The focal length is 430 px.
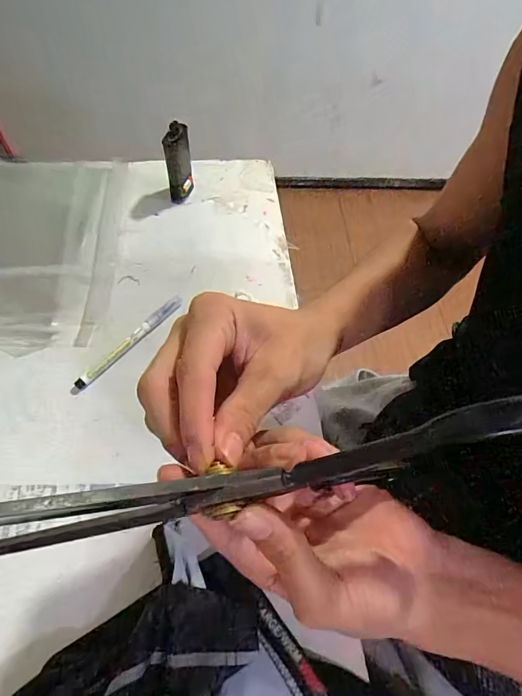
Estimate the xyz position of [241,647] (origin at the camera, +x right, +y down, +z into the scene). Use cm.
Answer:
(-1.3, 19.9, 28.3)

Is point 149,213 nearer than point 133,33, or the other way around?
point 133,33

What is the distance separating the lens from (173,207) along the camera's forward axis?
55.2 centimetres

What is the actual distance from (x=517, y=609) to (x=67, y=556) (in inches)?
12.39

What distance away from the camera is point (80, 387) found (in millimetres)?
413

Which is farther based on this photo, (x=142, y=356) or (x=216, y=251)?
(x=216, y=251)

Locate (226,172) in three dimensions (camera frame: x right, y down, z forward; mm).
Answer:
(-48, -241, 585)

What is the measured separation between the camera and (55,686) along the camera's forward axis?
0.286 m

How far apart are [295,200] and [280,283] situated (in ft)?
0.457

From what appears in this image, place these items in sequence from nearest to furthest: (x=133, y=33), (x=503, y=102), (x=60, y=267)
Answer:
(x=503, y=102) < (x=133, y=33) < (x=60, y=267)

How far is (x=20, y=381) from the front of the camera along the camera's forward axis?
418 millimetres

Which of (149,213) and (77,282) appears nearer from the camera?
(77,282)

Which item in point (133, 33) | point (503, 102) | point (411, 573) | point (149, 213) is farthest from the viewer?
point (149, 213)

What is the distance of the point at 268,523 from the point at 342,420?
29.6cm

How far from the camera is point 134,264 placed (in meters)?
0.494

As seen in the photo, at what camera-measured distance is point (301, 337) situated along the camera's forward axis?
22.4 cm

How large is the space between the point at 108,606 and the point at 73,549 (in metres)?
0.052

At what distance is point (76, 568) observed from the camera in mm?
339

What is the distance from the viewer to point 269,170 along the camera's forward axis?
1.953ft

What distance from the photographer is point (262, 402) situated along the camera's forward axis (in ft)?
0.645

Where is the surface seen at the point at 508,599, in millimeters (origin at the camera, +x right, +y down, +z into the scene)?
(127, 129, 218)

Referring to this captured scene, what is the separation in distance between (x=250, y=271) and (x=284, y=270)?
0.041 m

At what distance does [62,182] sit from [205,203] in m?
0.188
